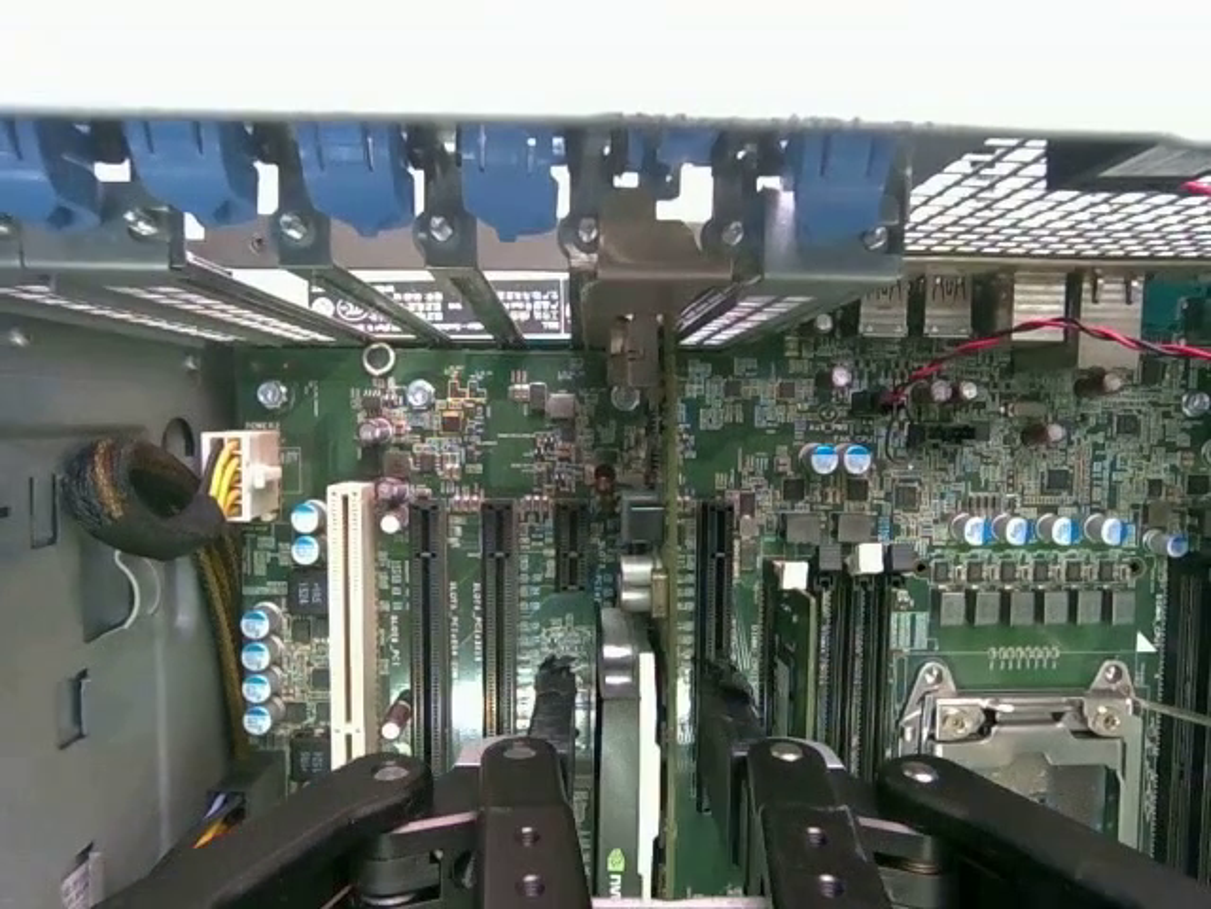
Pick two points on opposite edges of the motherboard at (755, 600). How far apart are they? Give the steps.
Actual size ≈ 27.2 cm
Opposite edges: (250, 640), (1171, 568)
Size in the image = √((1171 - 250)² + (640 - 568)²) = 924 px
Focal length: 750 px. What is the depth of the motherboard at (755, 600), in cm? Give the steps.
Depth = focal length · actual size / size in the image = 750 · 27.2 / 924 = 22.1 cm
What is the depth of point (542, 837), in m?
0.083
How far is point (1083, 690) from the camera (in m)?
0.224
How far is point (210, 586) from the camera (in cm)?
20.4
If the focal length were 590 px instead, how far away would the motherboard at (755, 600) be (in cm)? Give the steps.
Depth = focal length · actual size / size in the image = 590 · 27.2 / 924 = 17.4 cm
